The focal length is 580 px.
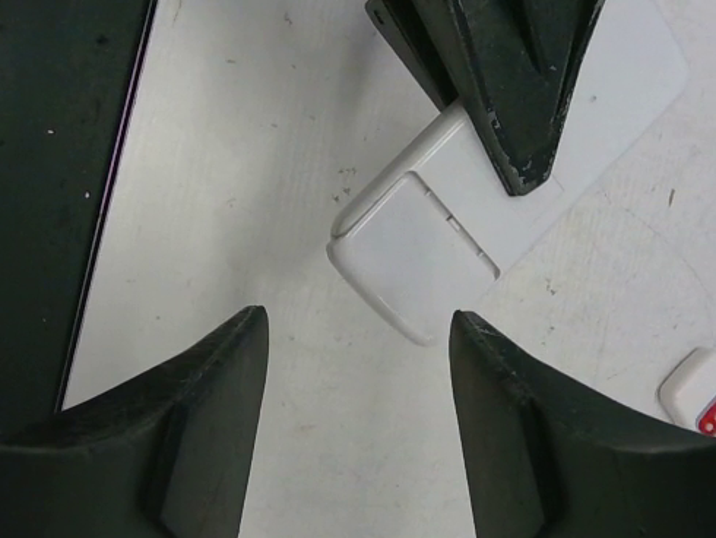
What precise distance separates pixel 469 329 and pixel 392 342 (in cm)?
21.5

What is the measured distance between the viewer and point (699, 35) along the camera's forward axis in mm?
387

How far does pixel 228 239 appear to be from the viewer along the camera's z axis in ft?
1.02

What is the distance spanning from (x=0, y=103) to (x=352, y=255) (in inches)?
8.35

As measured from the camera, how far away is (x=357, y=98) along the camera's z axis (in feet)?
1.06

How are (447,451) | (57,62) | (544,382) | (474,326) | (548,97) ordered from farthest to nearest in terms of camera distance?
(447,451)
(57,62)
(548,97)
(474,326)
(544,382)

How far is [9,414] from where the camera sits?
0.29 meters

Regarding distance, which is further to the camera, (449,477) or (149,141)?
(449,477)

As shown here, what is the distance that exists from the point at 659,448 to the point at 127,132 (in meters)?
0.29

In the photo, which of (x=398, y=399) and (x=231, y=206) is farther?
(x=398, y=399)

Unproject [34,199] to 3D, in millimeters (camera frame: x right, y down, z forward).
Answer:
(-159, -34, 283)

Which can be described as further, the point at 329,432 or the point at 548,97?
the point at 329,432

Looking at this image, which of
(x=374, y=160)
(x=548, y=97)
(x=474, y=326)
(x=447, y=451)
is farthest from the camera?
(x=447, y=451)

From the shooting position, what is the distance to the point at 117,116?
0.29m

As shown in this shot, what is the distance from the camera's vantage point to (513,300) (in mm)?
361

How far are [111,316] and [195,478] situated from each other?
232mm

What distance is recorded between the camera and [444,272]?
0.599 ft

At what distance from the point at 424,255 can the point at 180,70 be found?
19.1cm

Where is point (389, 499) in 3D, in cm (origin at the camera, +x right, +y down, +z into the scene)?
(1.9, 13.8, 34.8)

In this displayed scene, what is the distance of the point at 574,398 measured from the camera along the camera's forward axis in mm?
89

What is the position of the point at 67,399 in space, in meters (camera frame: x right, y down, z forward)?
(-0.147, 0.066, 0.295)

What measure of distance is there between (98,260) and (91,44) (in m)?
0.11

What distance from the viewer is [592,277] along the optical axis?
0.38 metres
